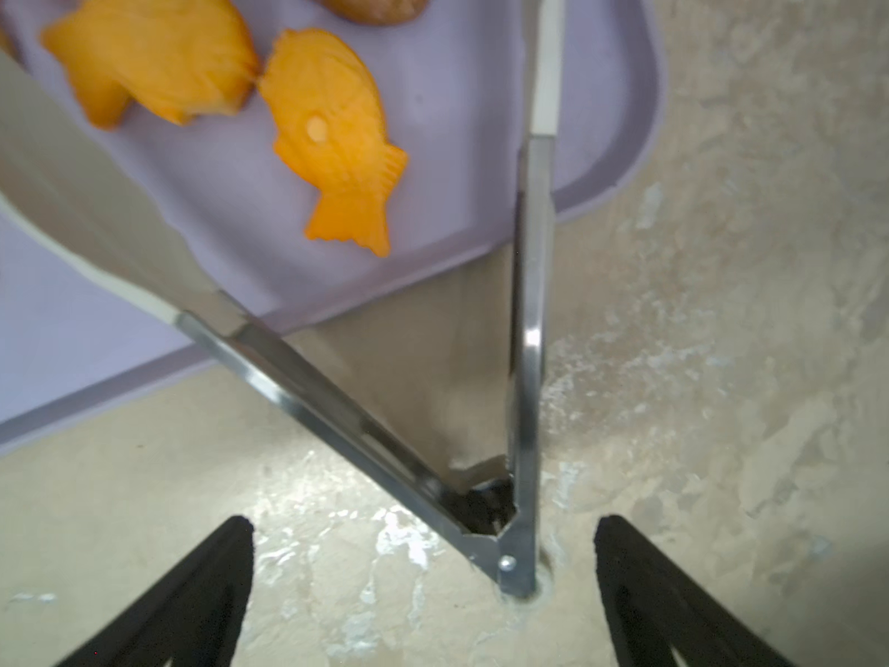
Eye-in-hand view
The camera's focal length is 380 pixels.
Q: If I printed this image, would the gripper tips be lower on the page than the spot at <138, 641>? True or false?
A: False.
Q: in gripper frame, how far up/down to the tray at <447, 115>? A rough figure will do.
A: The TCP, moving up or down in the gripper frame to center on the tray at <447, 115>, needs to go 9 centimetres up.
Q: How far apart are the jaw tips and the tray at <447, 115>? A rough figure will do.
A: From the fingertips, the distance to the tray at <447, 115> comes to 12 centimetres.
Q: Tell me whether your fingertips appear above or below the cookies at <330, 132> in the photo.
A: The fingertips appear below the cookies at <330, 132> in the photo.
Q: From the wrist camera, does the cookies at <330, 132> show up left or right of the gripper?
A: To grasp the cookies at <330, 132>, the jaws have to slide left.
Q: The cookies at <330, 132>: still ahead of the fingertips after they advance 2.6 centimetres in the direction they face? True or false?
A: True.
